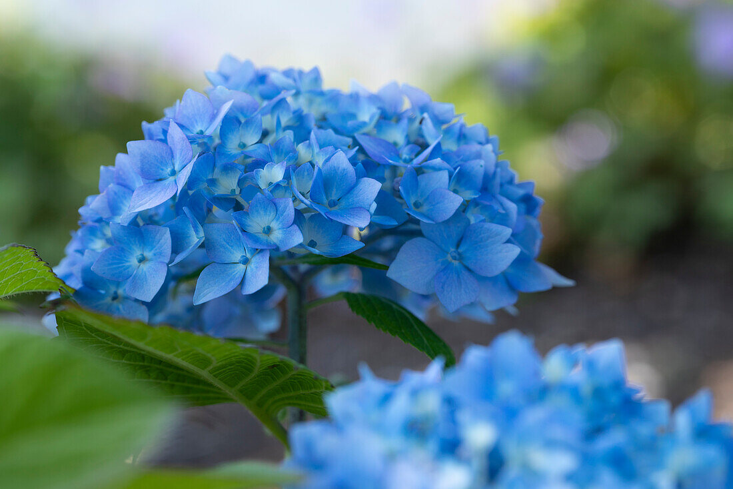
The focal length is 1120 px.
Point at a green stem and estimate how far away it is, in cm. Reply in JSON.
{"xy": [295, 322], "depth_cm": 39.2}
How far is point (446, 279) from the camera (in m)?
0.361
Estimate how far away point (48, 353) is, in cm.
25.3
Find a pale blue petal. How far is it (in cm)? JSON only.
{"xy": [418, 265], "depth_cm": 36.0}
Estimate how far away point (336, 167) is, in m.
0.346
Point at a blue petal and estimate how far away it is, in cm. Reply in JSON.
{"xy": [486, 249], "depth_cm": 36.1}
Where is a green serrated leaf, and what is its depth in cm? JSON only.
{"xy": [198, 366], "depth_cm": 34.4}
